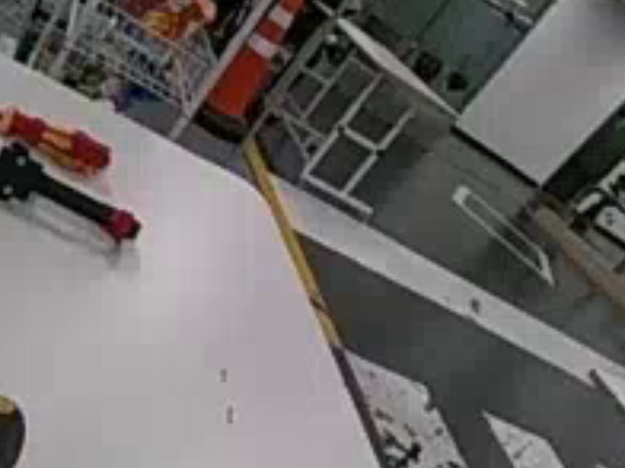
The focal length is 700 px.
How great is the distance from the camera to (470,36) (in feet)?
22.474

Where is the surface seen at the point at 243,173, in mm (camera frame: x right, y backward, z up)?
(-332, -3280, 284)

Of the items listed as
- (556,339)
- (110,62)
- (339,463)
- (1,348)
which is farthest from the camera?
(556,339)

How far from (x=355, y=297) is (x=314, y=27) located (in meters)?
1.630

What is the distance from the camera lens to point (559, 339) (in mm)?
4568

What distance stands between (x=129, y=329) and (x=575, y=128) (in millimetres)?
7473

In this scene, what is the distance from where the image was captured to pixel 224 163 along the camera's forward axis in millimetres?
3237

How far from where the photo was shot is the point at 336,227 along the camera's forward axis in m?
3.524

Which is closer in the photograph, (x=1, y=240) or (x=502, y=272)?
(x=1, y=240)

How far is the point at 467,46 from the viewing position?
270.98 inches

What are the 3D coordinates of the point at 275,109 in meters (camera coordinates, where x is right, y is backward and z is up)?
(-0.219, -3.920, 0.690)

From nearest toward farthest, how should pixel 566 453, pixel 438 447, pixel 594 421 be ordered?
pixel 438 447 < pixel 566 453 < pixel 594 421

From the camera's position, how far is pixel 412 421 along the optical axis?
2388 mm

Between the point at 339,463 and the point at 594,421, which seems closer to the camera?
the point at 339,463

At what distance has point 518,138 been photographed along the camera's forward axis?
7.353m

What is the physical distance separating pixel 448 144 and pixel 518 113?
0.721 meters

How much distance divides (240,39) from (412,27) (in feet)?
18.928

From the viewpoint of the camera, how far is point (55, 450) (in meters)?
0.337

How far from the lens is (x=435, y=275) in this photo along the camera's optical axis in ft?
13.000

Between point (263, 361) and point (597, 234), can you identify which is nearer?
point (263, 361)

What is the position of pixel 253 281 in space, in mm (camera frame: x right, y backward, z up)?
(-57, -646, -45)

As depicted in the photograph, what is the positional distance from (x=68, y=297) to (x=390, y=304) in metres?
2.765

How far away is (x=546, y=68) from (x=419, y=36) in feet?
4.160
